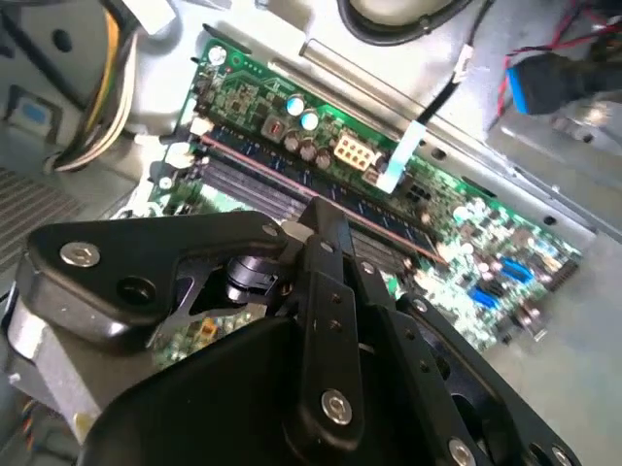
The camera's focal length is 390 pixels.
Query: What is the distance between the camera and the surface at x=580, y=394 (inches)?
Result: 8.0 in
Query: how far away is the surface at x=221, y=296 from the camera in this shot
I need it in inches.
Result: 4.2 in
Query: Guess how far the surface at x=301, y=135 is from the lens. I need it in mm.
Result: 193 mm
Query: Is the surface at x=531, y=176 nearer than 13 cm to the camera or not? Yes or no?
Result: no
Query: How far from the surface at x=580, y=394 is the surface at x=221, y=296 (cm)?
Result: 20.7 cm
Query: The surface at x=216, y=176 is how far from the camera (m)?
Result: 0.206 m
